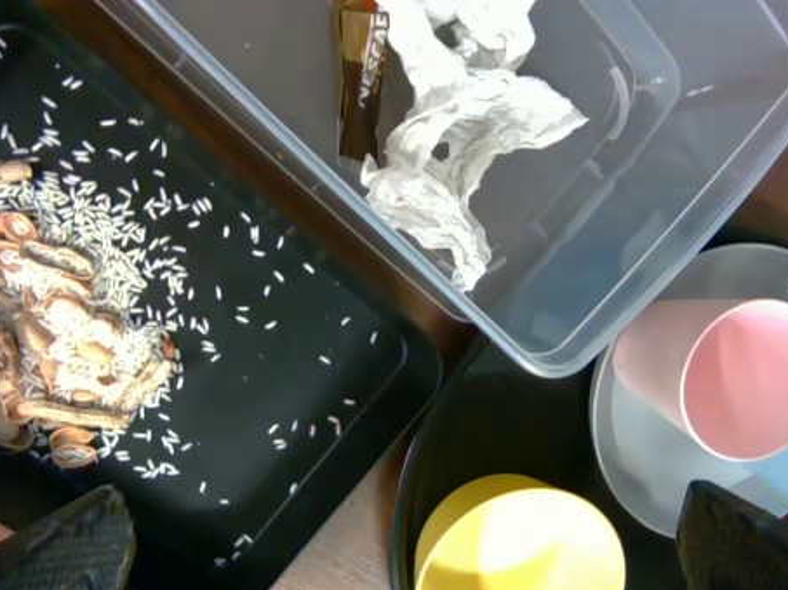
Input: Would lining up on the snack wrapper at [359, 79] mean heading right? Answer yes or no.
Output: no
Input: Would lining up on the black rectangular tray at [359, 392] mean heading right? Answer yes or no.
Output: no
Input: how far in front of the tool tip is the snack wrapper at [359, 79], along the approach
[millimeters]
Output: 201 mm
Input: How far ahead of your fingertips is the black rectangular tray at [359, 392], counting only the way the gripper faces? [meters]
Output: 0.193 m
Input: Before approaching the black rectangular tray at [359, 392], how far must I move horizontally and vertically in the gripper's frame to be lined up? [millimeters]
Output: left by 29 mm, down by 105 mm
